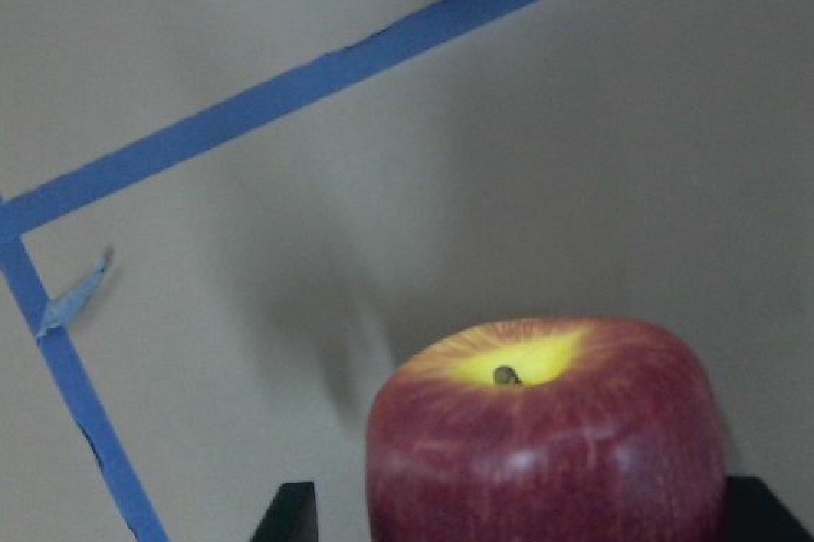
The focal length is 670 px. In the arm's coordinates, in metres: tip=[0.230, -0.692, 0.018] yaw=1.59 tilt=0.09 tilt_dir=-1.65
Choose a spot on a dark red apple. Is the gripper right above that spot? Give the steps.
Dark red apple: pixel (544, 450)
Spot straight below the gripper: (517, 464)
Gap right in the image ≈ 0.006 m
Gap up in the image ≈ 0.028 m
Image right, in the arm's axes = (cos(yaw), sin(yaw)) = (cos(1.59), sin(1.59)) = (-0.019, 1.000)
Image up, in the arm's axes = (-sin(yaw), cos(yaw)) = (-1.000, -0.019)
Move = gap right × image right + gap up × image up = 0.006 × (-0.019, 1.000) + 0.028 × (-1.000, -0.019) = (-0.028, 0.005) m
Goal = tip + move = (0.230, -0.692) + (-0.028, 0.005) = (0.202, -0.687) m
Length of the move = √((-0.028)² + 0.005²) = 0.028 m
Lined up (within 0.02 m)? 0.028 ≥ 0.02, so no
